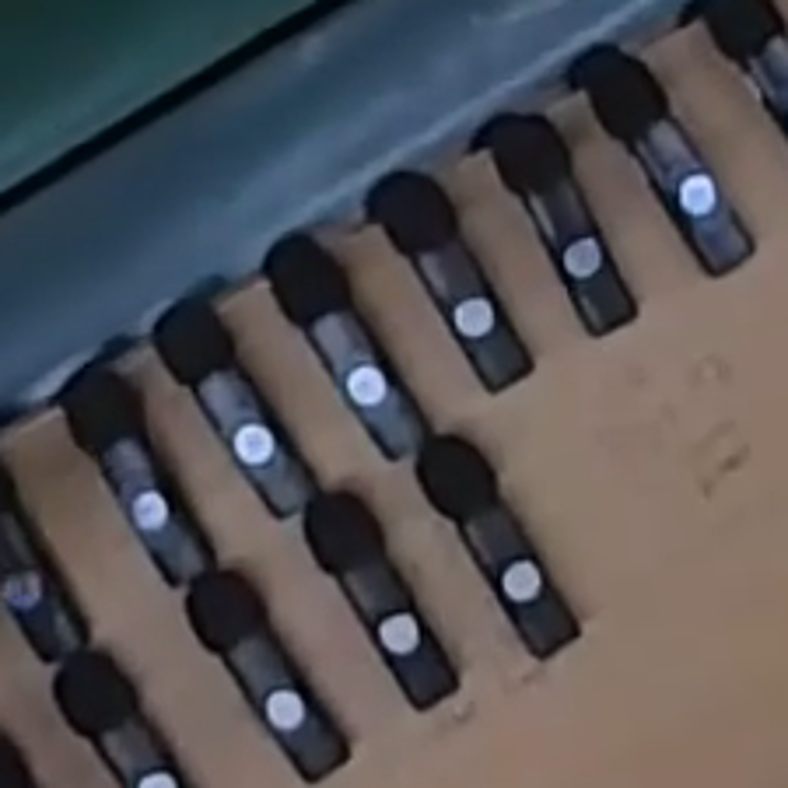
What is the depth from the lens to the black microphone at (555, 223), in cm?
57.9
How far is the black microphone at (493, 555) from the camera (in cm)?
57.5
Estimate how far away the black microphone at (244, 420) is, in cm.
57.9
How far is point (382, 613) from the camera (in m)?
0.568
